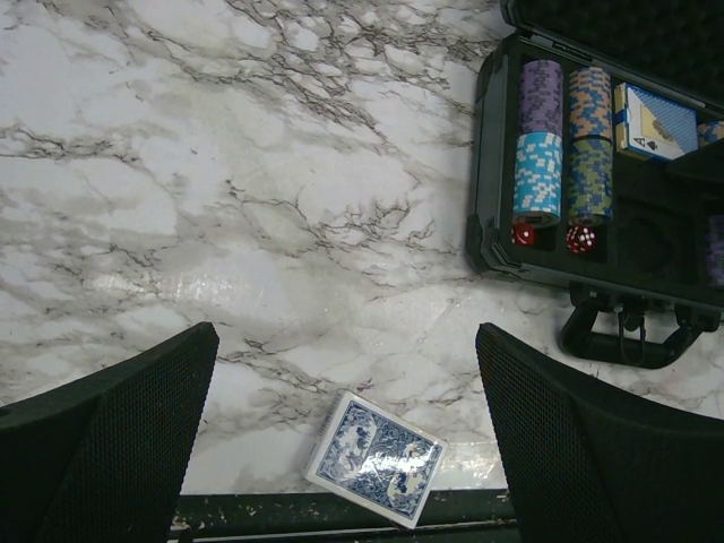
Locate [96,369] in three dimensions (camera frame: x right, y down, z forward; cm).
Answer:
(-17.5, 6.0, 28.6)

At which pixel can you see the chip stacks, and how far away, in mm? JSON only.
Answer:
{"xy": [542, 136], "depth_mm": 348}

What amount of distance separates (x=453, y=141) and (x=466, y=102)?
46mm

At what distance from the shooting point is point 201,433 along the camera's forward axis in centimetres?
29.8

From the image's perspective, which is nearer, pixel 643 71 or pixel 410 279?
pixel 410 279

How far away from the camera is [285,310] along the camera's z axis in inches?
12.99

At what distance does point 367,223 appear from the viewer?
1.189 feet

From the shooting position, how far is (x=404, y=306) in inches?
14.19

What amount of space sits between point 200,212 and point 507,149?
0.244m

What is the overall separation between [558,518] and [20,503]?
0.093 m

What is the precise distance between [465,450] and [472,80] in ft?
1.100

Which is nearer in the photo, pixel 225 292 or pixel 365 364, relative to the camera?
pixel 225 292

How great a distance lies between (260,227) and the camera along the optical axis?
0.335m

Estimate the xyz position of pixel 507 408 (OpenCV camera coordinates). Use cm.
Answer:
(3.8, 3.5, 11.7)

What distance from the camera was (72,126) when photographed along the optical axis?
306 mm

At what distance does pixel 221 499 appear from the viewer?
309 millimetres

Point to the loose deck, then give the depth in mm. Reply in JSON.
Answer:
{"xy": [376, 459], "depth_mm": 313}

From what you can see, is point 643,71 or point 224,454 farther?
point 643,71

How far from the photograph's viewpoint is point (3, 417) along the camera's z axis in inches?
2.95
